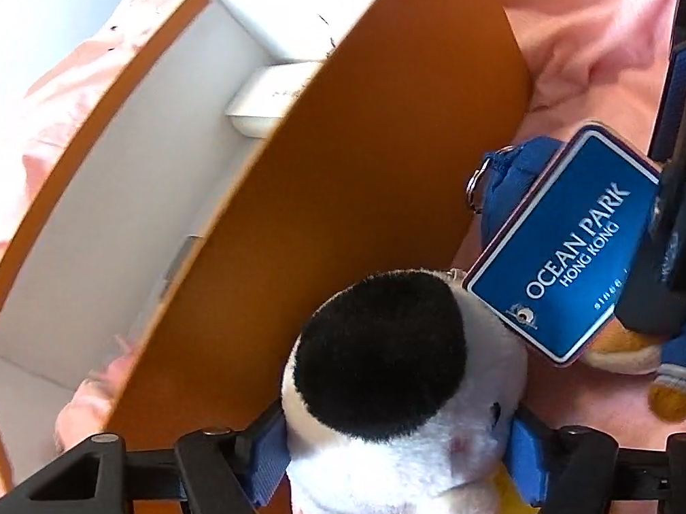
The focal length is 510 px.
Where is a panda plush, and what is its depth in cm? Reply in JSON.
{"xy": [403, 384], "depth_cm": 11.0}
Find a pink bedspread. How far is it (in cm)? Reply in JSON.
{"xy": [592, 43], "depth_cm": 23.6}
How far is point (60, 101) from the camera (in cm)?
50.4
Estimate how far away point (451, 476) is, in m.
0.112
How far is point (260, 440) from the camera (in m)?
0.106
